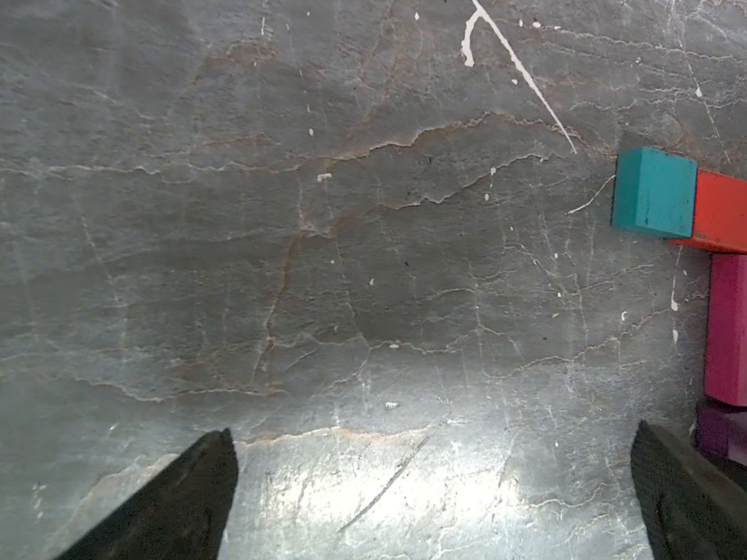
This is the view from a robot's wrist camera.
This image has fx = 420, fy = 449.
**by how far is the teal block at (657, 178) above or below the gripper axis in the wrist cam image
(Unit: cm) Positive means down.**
-3

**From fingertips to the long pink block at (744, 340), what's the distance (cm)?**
16

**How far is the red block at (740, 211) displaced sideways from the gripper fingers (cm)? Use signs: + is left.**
-13

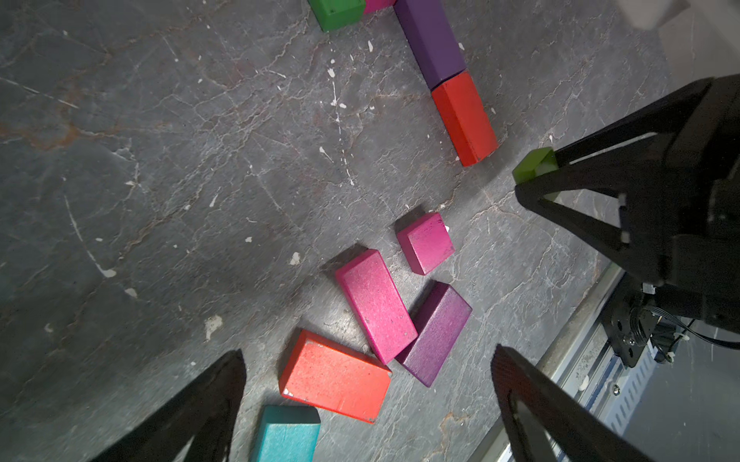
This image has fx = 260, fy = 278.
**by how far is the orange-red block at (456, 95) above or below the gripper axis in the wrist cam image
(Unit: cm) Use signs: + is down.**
-8

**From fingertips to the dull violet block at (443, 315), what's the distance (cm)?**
10

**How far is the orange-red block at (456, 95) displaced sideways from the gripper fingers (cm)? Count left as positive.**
-6

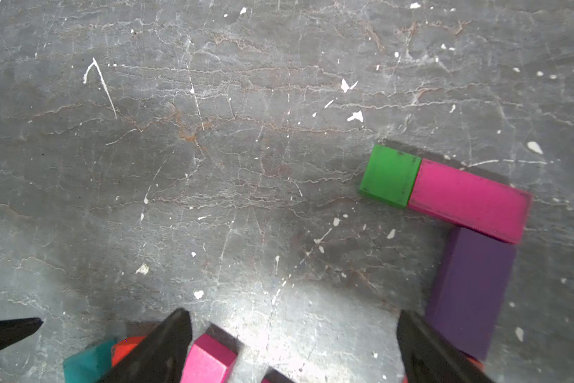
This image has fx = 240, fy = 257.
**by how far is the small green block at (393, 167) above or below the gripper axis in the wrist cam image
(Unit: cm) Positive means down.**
-3

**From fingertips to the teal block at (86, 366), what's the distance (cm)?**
18

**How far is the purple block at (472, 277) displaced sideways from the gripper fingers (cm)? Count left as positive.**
-10

